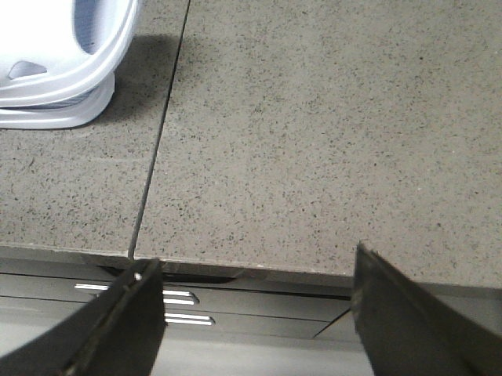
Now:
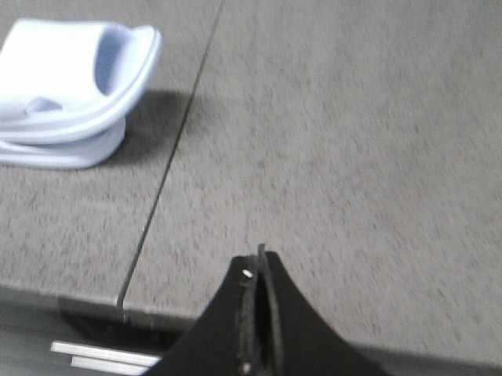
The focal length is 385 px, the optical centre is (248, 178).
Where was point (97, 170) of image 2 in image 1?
[91, 127]
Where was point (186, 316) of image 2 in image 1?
[194, 264]
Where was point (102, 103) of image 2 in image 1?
[87, 62]
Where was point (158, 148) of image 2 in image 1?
[150, 100]
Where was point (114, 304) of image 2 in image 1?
[126, 256]
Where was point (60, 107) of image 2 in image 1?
[44, 71]
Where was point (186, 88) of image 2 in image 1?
[174, 31]
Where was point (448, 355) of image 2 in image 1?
[447, 285]
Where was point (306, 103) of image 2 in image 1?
[302, 38]
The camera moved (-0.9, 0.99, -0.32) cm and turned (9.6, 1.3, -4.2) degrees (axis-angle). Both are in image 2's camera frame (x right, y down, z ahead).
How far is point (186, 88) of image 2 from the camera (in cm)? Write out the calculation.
Match in image 1: (174, 31)
Lens distortion: small
With the camera's turn undone = (174, 31) rotated by (-9.6, -1.3, 4.2) degrees = (177, 96)
Disparity in x = 177 - 186 = -9 px, too small to triangulate
Depth by eye ≈ 42.6 cm
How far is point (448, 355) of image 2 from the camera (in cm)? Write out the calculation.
Match in image 1: (447, 285)
Lens distortion: small
With the camera's turn undone = (447, 285) rotated by (-9.6, -1.3, 4.2) degrees = (438, 372)
Disparity in y = 372 - 355 = 17 px
Pixels from centre = 372 - 178 = 194 px
Depth = (focal length * move down - pixels from centre * move ahead) / disparity = (385 * 0.99 - 194 * (-0.32)) / 17 = (381.15 - (-62.08)) / 17 = 443.23 / 17 = 26.1 cm
